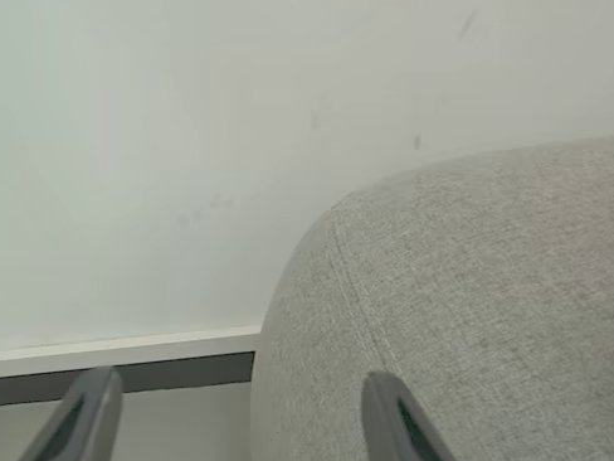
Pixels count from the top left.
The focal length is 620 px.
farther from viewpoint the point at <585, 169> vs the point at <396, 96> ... point at <396, 96>
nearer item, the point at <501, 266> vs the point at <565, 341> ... point at <565, 341>
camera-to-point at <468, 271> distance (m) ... 0.225
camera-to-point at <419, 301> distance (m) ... 0.221
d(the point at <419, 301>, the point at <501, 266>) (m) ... 0.031
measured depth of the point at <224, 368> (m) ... 0.642
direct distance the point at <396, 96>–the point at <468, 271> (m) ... 0.342
